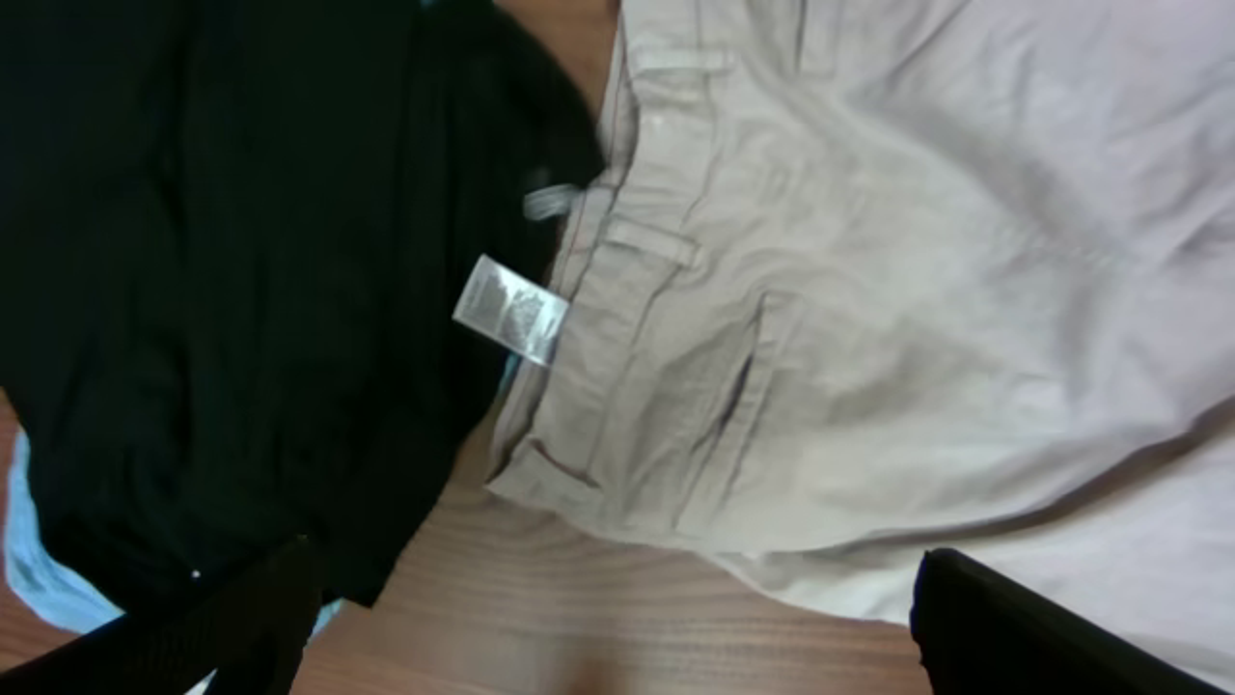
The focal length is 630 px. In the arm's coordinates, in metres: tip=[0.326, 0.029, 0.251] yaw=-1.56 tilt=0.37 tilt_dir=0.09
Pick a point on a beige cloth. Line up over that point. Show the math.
Beige cloth: pixel (898, 263)
Where the gripper would land: (633, 368)
Gap right in the image ~ 0.145 m
Gap up in the image ~ 0.059 m
Image right, in the arm's axes = (cos(yaw), sin(yaw)) = (cos(-1.56), sin(-1.56)) = (0.011, -1.000)
Image up, in the arm's axes = (-sin(yaw), cos(yaw)) = (1.000, 0.011)
Move = gap right * image right + gap up * image up = 0.145 * (0.011, -1.000) + 0.059 * (1.000, 0.011) = (0.061, -0.144) m
Goal = tip + move = (0.326, 0.029) + (0.061, -0.144) = (0.387, -0.115) m
Distance to move = sqrt(0.061**2 + (-0.144)**2) = 0.156 m
Lined up already (within 0.02 m)? 0.156 >= 0.02, so no
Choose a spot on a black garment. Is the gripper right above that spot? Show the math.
Black garment: pixel (276, 157)
Where the gripper would land: (633, 368)
Gap right in the image ~ -0.185 m
Gap up in the image ~ 0.111 m
Image right, in the arm's axes = (cos(yaw), sin(yaw)) = (cos(-1.56), sin(-1.56)) = (0.011, -1.000)
Image up, in the arm's axes = (-sin(yaw), cos(yaw)) = (1.000, 0.011)
Move = gap right * image right + gap up * image up = -0.185 * (0.011, -1.000) + 0.111 * (1.000, 0.011) = (0.109, 0.186) m
Goal = tip + move = (0.326, 0.029) + (0.109, 0.186) = (0.435, 0.215) m
Distance to move = sqrt(0.109**2 + 0.186**2) = 0.216 m
Lined up (within 0.02 m)? 0.216 >= 0.02, so no
